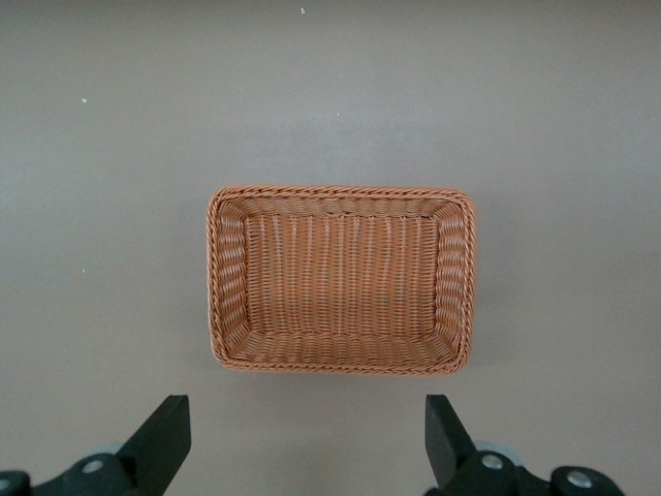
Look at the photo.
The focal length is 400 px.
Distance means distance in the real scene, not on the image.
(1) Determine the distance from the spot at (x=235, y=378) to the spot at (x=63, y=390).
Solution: 26.9 centimeters
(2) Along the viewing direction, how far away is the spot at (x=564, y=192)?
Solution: 55.5 centimeters
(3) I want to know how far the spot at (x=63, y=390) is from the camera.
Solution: 60.8 centimeters
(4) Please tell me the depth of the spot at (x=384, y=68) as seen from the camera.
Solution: 54.4 centimeters
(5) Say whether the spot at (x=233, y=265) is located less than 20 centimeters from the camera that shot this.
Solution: nope
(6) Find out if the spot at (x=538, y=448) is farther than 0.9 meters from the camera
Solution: nope
